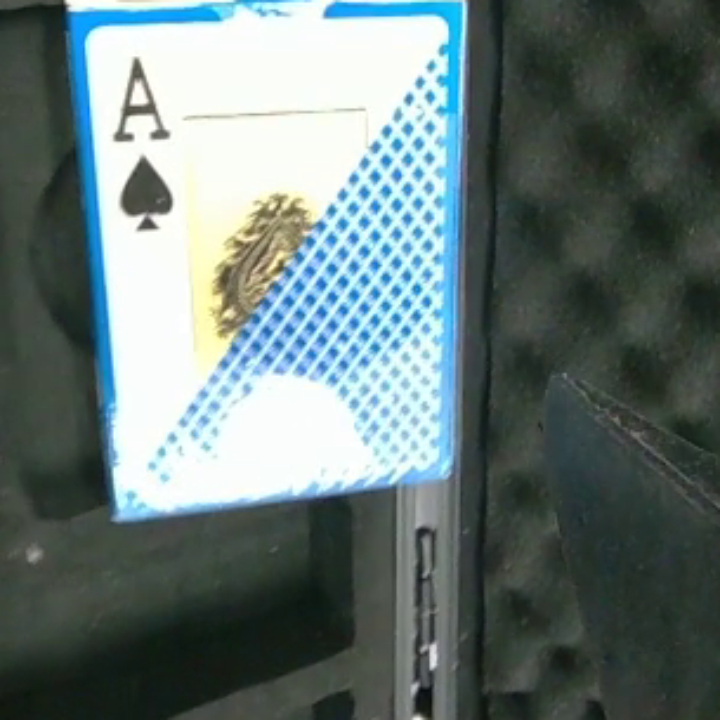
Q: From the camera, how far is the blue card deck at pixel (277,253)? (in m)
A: around 0.160 m
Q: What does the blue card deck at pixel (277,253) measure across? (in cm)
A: around 6.5 cm
